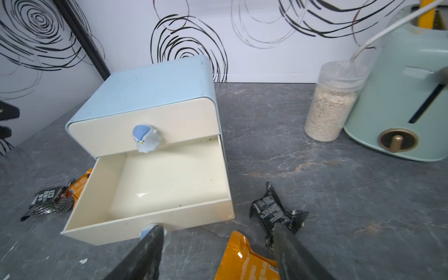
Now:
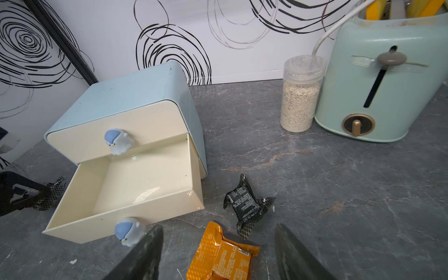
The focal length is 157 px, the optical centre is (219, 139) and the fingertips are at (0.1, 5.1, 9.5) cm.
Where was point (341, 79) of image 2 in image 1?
[387, 90]
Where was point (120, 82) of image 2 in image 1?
[145, 72]
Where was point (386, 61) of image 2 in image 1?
out of view
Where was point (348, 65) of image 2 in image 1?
[399, 76]
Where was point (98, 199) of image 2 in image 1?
[115, 198]
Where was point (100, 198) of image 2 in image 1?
[117, 197]
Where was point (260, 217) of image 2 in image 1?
[290, 231]
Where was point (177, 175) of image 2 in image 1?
[202, 178]
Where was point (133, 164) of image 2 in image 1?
[151, 161]
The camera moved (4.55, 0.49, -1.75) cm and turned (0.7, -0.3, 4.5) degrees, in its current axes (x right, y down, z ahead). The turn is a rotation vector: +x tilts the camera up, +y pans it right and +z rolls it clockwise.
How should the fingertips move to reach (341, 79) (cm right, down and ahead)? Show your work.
Match in image 1: (387, 90)
Lens distortion: small
Without the rotation = (387, 90) rotated by (-0.7, 0.3, -4.5) degrees = (384, 79)
Shift in x = 384 − 341 = 43 px
Pixels from centre = 384 − 219 = 165 px
Depth = (focal length × move right − pixels from centre × move ahead) ÷ shift = (157 × 4.55 − 165 × (-1.75)) ÷ 43 = (714.35 − (-288.75)) ÷ 43 = 1003.1 ÷ 43 = 23.3 cm
Right of the camera ≈ 18.2 cm
Down from the camera ≈ -8.4 cm
From the fingertips = (right, down, depth) − fingertips = (18.2, -8.4, 23.3) − (0.1, 5.1, 9.5) = (18.1, -13.5, 13.8) cm
Would the fingertips close on that exact spot? no
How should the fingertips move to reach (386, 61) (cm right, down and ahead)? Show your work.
Match in image 1: out of view, so can't triangulate
Estimated depth ≈ 17.7 cm
Right of the camera ≈ 18.9 cm
Down from the camera ≈ -8.3 cm
From the fingertips = (right, down, depth) − fingertips = (18.9, -8.3, 17.7) − (0.1, 5.1, 9.5) = (18.8, -13.4, 8.2) cm
Would the fingertips close on that exact spot? no
